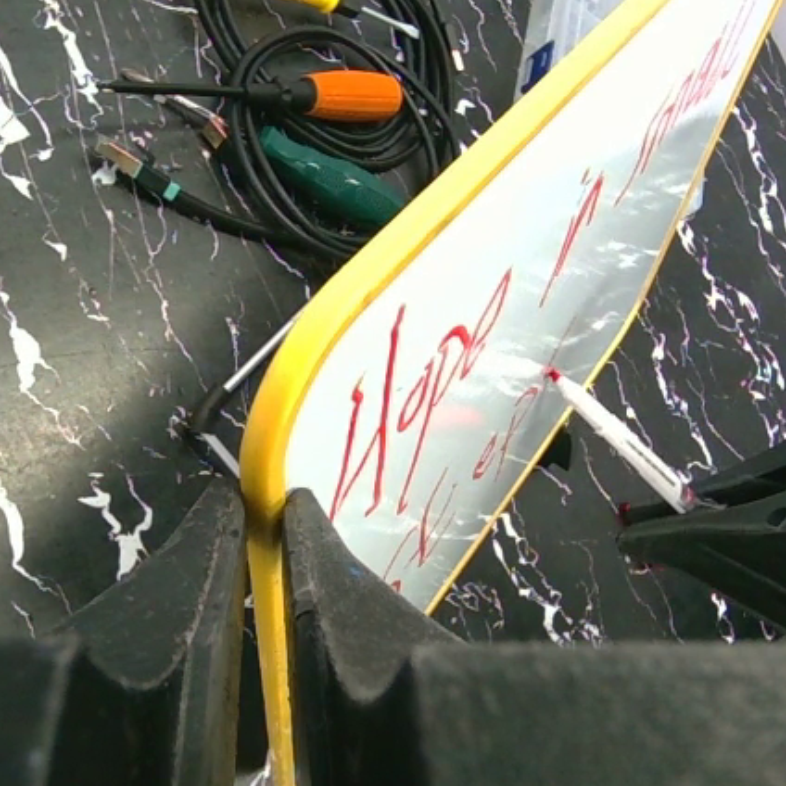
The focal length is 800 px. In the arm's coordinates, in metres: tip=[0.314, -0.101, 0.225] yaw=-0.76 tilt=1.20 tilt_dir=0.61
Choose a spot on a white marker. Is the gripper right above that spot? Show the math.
White marker: pixel (662, 477)
Spot straight below the gripper: (38, 568)
Offset right in the picture ≈ 0.228 m
Offset up in the picture ≈ 0.036 m
Picture right, in the arm's axes = (cos(yaw), sin(yaw)) = (cos(-0.76), sin(-0.76)) = (0.725, -0.689)
Picture up, in the arm's axes = (-sin(yaw), cos(yaw)) = (0.689, 0.725)
Move = offset right × picture right + offset up × picture up = 0.228 × (0.725, -0.689) + 0.036 × (0.689, 0.725) = (0.190, -0.131) m
Target = tip + move = (0.314, -0.101) + (0.190, -0.131) = (0.504, -0.232) m
Length of the move = √(0.190² + (-0.131)²) = 0.231 m
Lined up (within 0.02 m)? 0.231 ≥ 0.02, so no
